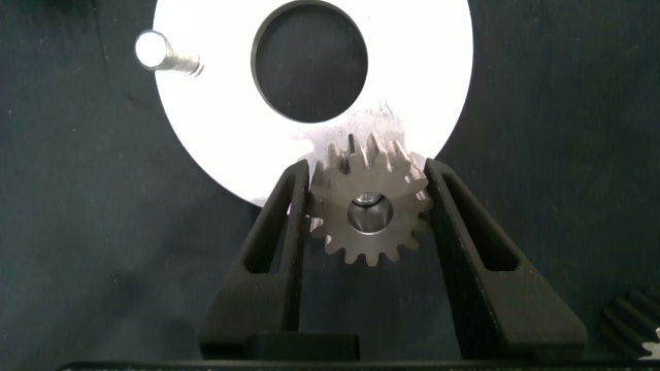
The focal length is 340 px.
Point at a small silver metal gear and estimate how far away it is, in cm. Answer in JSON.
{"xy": [367, 190], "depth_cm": 10.6}
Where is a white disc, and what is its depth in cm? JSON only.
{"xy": [243, 142], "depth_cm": 15.4}
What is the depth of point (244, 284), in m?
0.073
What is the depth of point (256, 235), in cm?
8.6
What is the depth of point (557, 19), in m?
0.138
